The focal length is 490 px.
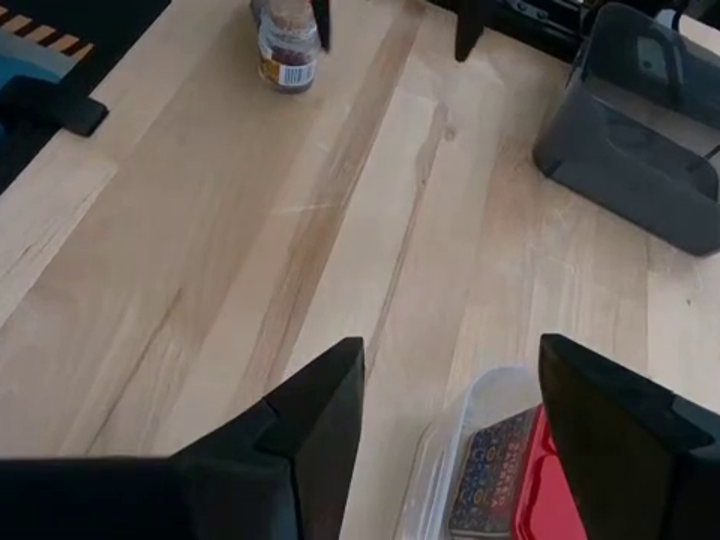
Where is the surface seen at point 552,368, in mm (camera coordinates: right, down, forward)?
(38, 19, 92)

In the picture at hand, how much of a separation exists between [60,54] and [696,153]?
1.555m

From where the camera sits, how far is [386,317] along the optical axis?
0.304m

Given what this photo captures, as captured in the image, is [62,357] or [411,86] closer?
[62,357]

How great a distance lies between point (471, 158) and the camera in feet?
1.240

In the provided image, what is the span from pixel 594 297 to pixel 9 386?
14.02 inches

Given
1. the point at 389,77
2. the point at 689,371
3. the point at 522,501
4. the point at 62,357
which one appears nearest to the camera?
the point at 522,501

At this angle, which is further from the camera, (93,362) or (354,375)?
(93,362)

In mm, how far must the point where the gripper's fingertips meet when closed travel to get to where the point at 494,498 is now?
157

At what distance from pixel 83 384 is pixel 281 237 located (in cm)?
13.3

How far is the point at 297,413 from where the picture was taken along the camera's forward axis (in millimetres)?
70

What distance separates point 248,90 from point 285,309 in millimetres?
174

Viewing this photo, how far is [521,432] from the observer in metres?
0.229

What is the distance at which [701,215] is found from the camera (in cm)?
34.3

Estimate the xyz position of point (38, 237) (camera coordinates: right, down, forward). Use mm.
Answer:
(-179, -18, 285)

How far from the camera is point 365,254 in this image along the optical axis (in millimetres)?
321

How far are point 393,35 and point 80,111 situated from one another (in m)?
0.255

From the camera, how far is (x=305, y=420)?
6.8 centimetres

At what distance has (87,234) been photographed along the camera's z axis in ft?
0.954

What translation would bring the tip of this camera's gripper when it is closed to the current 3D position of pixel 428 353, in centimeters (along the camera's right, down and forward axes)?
(2.3, 3.3, 19.0)

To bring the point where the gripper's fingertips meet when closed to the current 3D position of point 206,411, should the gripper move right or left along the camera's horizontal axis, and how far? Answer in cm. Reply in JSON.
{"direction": "left", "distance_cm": 9.9}

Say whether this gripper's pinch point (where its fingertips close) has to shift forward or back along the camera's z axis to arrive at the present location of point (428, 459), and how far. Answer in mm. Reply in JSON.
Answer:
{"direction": "forward", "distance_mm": 162}

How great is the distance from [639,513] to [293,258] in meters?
0.260

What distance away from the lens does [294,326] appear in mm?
290

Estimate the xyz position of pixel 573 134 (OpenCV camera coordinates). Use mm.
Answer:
(157, -99, 343)

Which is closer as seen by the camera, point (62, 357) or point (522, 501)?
point (522, 501)

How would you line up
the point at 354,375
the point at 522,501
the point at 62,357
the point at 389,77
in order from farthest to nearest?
the point at 389,77 > the point at 62,357 > the point at 522,501 > the point at 354,375
